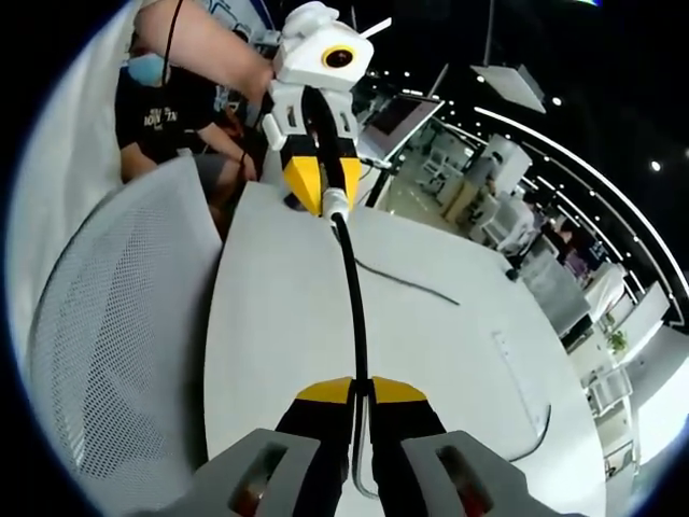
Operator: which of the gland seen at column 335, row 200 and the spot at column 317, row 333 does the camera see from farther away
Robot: the spot at column 317, row 333
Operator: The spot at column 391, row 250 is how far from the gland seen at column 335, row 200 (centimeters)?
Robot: 40.2 cm
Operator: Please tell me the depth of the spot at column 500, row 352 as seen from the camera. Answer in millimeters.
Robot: 427 mm
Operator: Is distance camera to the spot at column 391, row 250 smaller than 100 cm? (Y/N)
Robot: Y
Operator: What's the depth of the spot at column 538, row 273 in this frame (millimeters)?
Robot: 926 mm
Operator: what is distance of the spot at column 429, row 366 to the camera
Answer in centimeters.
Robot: 33.0 cm
